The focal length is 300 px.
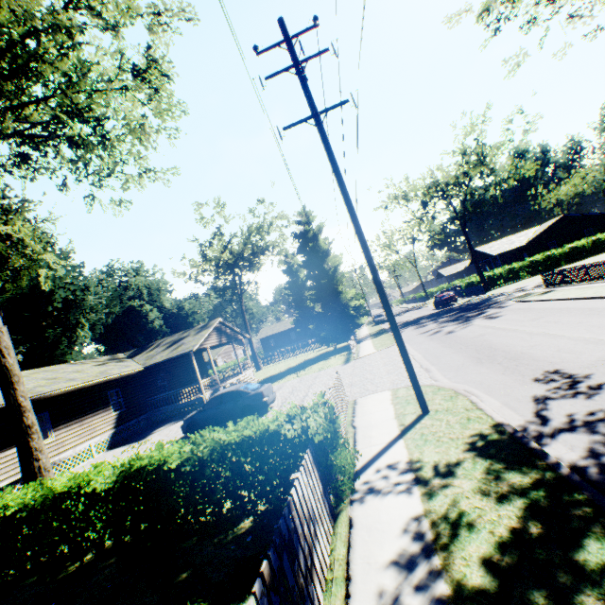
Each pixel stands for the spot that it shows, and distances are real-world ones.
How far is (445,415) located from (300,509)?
4.96m

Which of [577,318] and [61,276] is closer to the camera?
[577,318]

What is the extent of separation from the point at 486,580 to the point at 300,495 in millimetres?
2166

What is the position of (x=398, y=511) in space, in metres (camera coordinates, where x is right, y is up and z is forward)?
(1.47, -3.21, 4.64)

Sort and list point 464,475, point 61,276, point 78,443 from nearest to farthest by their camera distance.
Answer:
point 464,475 < point 78,443 < point 61,276

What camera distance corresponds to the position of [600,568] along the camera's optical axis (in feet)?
9.55

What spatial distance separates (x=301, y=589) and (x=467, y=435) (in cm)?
446

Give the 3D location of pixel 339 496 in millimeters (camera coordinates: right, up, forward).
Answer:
(690, -3592, 5594)

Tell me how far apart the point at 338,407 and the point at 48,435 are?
28.1 metres

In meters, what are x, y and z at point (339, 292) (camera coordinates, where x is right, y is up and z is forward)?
(4.02, 1.07, 32.56)

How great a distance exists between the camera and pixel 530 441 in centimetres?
521

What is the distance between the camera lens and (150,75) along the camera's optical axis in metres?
12.3

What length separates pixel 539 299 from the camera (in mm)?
19547

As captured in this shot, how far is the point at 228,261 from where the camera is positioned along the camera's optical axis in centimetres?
3584

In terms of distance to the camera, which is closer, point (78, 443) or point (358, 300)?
point (78, 443)

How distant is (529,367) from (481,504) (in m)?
6.31

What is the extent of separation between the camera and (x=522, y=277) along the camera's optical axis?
40812 millimetres

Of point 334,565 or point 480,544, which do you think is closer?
point 480,544

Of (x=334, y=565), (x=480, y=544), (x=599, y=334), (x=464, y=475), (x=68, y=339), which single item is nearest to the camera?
(x=480, y=544)

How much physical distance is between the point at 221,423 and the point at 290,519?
13.2 m

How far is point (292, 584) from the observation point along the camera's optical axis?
308cm

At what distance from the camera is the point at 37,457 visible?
9.53 metres

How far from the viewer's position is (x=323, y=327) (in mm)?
31594
